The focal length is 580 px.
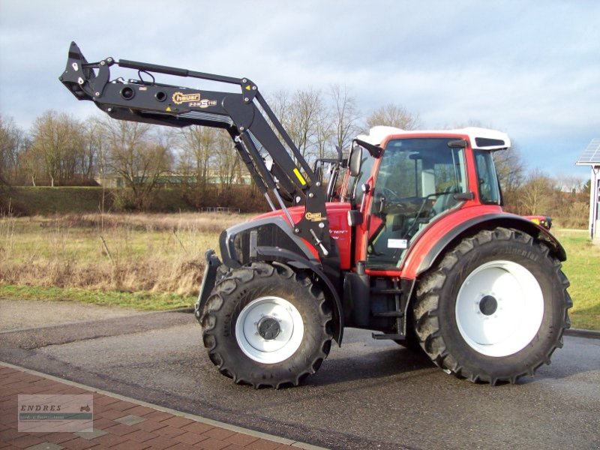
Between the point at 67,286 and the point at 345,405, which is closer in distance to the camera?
the point at 345,405

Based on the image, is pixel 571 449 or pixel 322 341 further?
pixel 322 341

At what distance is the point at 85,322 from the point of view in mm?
8508

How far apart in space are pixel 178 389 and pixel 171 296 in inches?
236

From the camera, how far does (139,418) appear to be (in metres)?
4.43

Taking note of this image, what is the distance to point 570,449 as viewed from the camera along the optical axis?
13.7 feet

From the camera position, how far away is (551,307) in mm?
5828

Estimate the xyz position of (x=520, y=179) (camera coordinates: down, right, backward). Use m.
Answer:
(-2.78, 13.47, -35.44)

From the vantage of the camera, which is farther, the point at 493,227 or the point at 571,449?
the point at 493,227

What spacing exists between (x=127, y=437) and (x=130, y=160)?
4202 cm

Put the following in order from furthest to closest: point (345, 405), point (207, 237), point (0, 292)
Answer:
point (207, 237) → point (0, 292) → point (345, 405)

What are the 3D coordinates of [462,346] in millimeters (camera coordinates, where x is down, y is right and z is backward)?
(1182, 1584, -5652)

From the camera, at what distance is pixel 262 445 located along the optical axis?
3.98m

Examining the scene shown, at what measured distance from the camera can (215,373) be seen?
19.6 feet

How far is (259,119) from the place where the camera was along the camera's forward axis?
5.91m

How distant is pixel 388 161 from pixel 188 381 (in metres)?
3.04

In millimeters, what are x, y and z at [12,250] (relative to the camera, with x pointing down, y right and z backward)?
(603, -6706, -13508)

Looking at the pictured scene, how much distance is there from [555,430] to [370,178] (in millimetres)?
2929

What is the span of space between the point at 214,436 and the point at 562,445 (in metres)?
2.55

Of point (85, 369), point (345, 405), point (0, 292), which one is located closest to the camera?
point (345, 405)

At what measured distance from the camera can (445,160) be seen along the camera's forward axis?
625 centimetres

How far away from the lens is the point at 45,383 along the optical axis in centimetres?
526

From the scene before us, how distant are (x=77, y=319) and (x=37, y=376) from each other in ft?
11.3
